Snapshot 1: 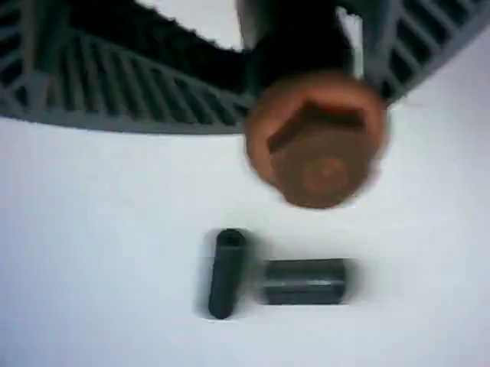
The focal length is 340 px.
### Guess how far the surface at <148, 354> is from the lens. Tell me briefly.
Its depth is about 214 mm.

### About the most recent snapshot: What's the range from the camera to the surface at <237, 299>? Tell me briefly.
It's about 244 mm away.

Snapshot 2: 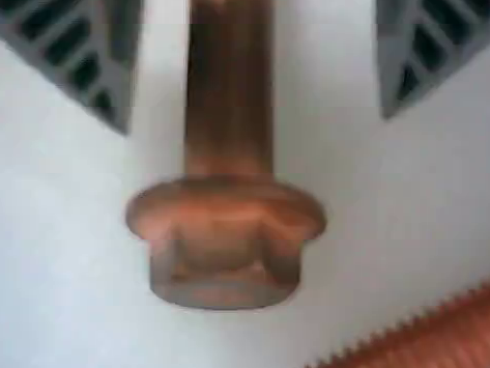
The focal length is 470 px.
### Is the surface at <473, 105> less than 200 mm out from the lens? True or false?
true

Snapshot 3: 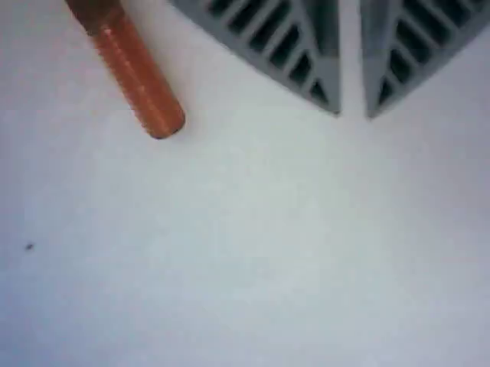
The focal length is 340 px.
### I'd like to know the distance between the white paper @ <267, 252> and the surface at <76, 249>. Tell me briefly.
About 114 mm, straight-line.

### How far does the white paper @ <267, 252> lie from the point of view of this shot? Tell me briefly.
It's 186 mm away.

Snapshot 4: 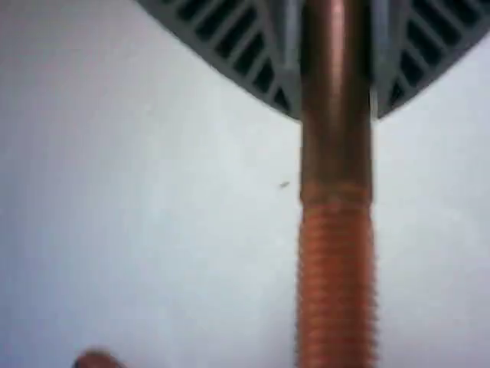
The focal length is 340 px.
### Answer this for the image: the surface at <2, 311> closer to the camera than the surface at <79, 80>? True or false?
false

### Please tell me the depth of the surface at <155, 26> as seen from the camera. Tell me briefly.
Looks like 157 mm.

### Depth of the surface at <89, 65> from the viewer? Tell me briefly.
Somewhere near 156 mm.

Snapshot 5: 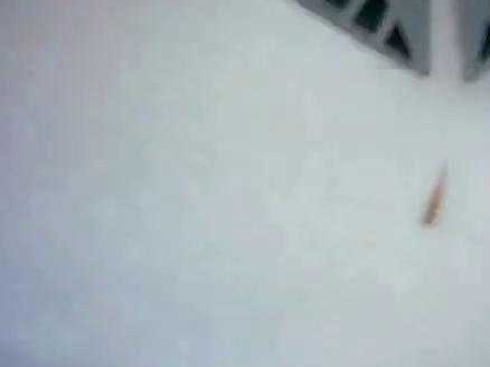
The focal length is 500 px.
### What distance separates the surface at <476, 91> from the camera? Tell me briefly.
Its depth is about 127 mm.

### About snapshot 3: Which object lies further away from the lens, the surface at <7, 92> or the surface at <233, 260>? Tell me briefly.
It would be the surface at <7, 92>.

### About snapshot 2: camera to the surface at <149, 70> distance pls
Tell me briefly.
Looks like 128 mm.

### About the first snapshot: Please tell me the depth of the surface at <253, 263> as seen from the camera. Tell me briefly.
I'd say 258 mm.

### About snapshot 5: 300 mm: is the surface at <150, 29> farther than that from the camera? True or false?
false

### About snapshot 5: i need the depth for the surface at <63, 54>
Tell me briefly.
131 mm, roughly.

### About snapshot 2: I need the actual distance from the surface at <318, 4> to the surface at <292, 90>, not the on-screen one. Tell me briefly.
Roughly 24 mm in a straight line.

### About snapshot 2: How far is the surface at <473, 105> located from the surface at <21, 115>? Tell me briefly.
~130 mm

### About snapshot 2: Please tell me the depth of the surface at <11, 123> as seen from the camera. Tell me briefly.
It's 123 mm away.

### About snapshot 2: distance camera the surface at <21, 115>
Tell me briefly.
The surface at <21, 115> sits about 124 mm away.

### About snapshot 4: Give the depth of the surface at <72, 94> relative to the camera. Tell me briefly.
I'd say 158 mm.

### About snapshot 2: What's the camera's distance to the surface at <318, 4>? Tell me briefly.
It's about 133 mm away.

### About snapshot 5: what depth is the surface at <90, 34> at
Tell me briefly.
I'd say 129 mm.

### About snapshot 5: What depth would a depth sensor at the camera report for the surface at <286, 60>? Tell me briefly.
Estimated at 130 mm.

